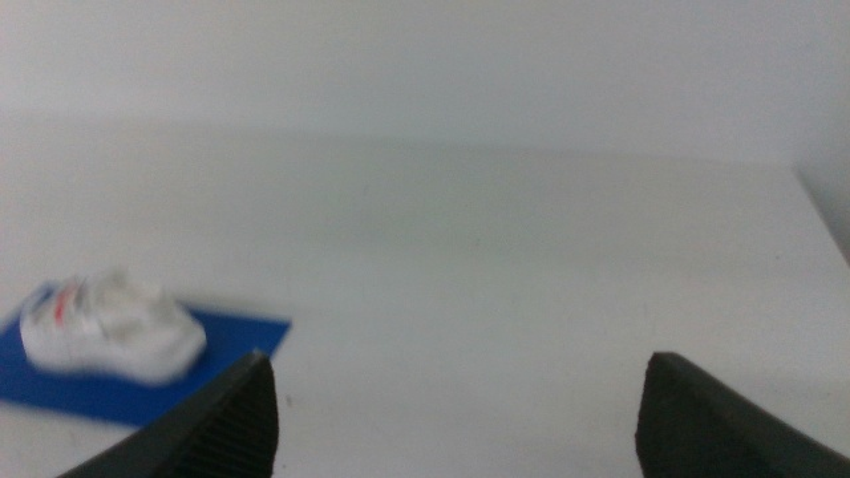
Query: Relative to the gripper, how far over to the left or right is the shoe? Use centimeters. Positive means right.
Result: -19.7
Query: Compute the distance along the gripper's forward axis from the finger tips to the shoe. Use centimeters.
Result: 22.0
